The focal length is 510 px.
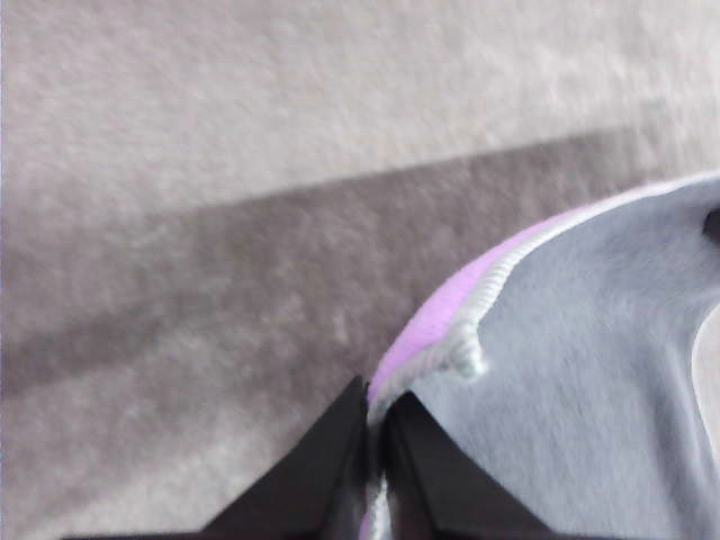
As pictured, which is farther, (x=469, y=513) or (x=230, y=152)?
(x=230, y=152)

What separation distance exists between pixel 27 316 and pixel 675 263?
251mm

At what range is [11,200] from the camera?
12.3 centimetres

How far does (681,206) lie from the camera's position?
21.3cm

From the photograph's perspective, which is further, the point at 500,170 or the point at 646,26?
the point at 646,26

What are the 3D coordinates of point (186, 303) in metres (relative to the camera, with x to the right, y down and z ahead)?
(-0.052, 0.009, 0.142)

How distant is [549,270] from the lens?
211mm

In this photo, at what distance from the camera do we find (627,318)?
240 mm

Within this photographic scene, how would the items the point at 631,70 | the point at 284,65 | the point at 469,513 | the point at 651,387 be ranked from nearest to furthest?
1. the point at 469,513
2. the point at 284,65
3. the point at 651,387
4. the point at 631,70

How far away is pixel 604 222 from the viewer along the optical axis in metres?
0.203

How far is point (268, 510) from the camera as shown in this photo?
0.072 metres

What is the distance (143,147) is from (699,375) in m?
0.292

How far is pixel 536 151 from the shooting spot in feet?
0.747

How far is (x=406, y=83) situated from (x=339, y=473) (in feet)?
0.495

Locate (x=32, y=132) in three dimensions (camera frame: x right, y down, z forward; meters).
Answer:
(-0.084, -0.034, 0.126)

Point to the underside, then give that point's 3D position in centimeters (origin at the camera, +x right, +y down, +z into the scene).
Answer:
[433, 321], at (1.2, 1.1, 10.6)

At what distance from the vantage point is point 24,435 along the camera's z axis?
12.0 centimetres

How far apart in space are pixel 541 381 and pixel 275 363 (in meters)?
0.116
